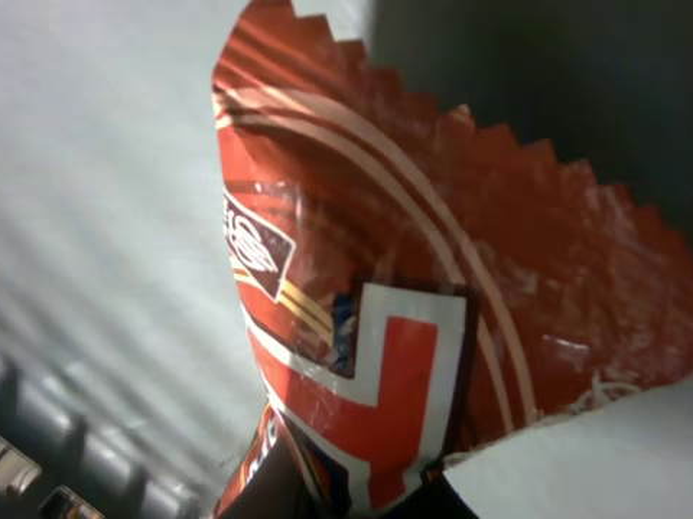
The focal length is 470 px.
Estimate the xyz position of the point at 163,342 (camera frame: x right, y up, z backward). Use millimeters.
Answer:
(-61, -28, -155)

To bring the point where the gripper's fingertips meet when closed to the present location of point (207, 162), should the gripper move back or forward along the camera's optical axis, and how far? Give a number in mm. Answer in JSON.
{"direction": "forward", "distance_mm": 19}

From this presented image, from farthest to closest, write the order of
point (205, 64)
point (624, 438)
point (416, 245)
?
point (624, 438) → point (205, 64) → point (416, 245)

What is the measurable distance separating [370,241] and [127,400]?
15.3 centimetres

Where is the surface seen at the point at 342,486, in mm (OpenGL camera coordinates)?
(0, -30, -61)

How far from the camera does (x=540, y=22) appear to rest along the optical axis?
0.08 meters

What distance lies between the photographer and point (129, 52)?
0.345 feet

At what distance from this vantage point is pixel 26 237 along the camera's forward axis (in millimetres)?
148

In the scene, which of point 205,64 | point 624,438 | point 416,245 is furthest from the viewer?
point 624,438

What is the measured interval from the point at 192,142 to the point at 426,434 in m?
0.09

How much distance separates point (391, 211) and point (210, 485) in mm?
172

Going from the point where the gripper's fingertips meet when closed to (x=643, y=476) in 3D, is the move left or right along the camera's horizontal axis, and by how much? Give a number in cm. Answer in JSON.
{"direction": "right", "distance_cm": 8.5}

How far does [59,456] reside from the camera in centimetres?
17.7

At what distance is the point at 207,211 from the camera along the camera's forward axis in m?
0.12

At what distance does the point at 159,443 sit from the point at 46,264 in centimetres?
8.1

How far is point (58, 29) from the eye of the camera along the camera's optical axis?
0.11 m

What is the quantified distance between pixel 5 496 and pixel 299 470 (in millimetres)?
165

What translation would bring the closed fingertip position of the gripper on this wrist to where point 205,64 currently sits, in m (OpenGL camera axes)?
(-0.029, 0.076, -0.006)

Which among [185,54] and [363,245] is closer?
[363,245]

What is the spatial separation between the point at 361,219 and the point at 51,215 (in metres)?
0.12

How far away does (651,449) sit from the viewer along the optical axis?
0.410 feet

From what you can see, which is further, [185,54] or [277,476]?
[185,54]

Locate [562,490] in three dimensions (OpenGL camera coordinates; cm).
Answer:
(6.8, -7.3, -14.6)

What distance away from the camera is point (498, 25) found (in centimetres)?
8.2

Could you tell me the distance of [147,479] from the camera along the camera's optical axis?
0.620ft

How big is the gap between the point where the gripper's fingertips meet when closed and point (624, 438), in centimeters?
8.4

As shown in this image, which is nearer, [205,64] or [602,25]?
[602,25]
